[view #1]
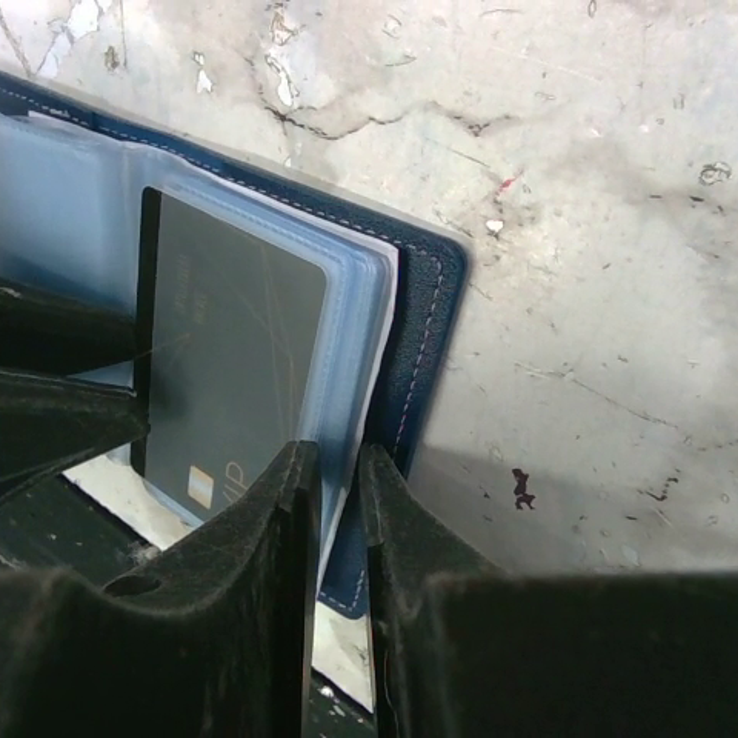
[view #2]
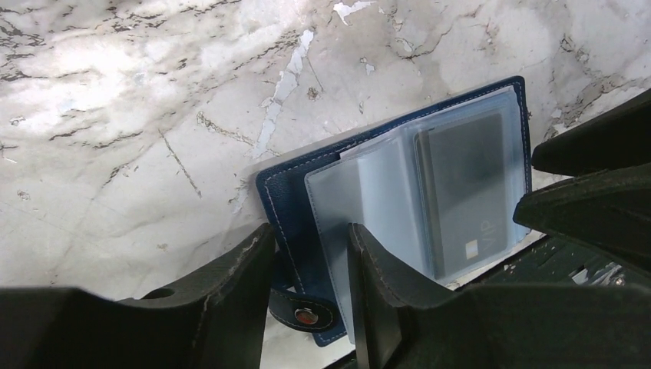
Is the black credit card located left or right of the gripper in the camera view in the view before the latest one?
left
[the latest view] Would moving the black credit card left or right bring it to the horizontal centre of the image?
left
